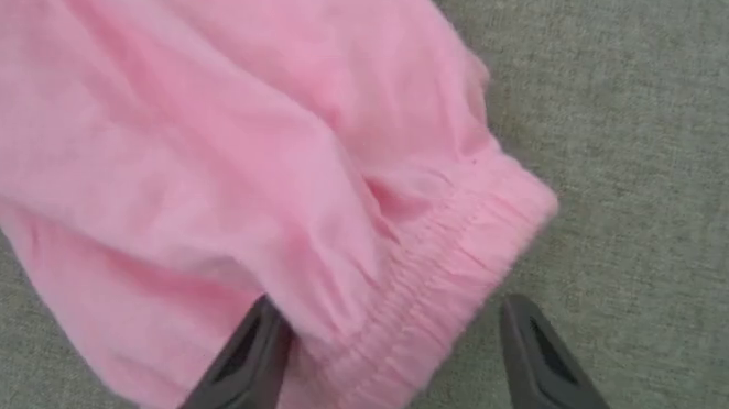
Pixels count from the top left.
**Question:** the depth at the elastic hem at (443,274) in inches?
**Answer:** 4.4

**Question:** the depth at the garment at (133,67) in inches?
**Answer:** 5.8

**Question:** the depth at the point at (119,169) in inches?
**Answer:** 5.4

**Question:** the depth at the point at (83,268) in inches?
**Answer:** 5.5

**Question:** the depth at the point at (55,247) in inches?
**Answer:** 5.7

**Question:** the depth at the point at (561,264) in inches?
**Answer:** 5.5

